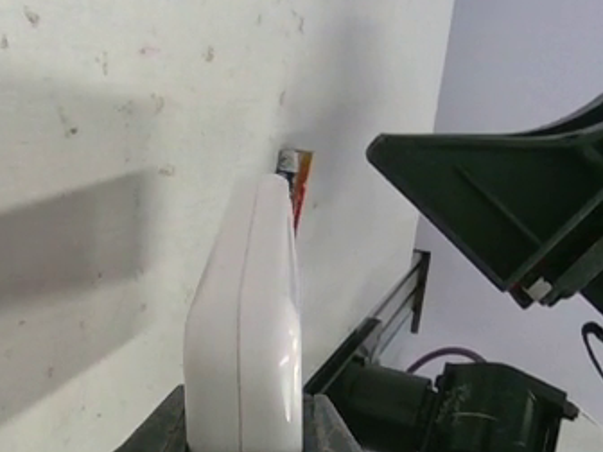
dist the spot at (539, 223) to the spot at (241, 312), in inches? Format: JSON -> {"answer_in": 9.4}
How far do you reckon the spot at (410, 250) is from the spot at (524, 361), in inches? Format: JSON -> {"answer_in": 7.8}
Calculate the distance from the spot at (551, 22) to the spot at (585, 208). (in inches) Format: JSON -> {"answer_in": 19.2}
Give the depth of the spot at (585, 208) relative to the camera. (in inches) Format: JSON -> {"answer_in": 12.3}
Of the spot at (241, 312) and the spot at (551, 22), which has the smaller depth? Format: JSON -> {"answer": "spot at (241, 312)"}
